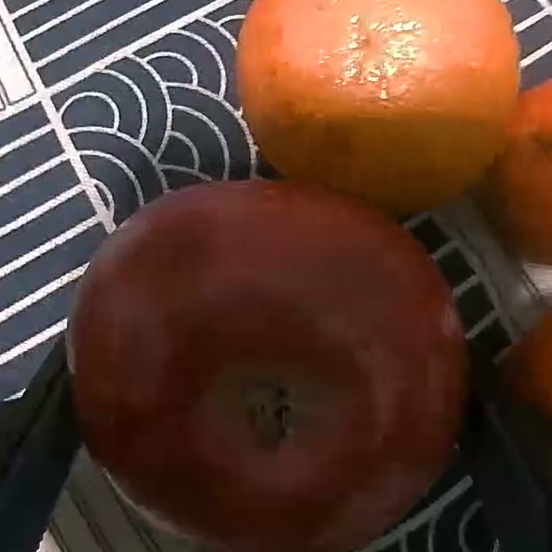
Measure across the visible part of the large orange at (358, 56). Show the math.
True size ≈ 5.9 cm
Opposite edges: (244, 18), (515, 110)
Size in pixels = √((515 - 244)² + (110 - 18)²) = 286 px
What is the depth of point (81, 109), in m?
0.15
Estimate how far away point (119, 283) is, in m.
0.09
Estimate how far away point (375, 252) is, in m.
0.09
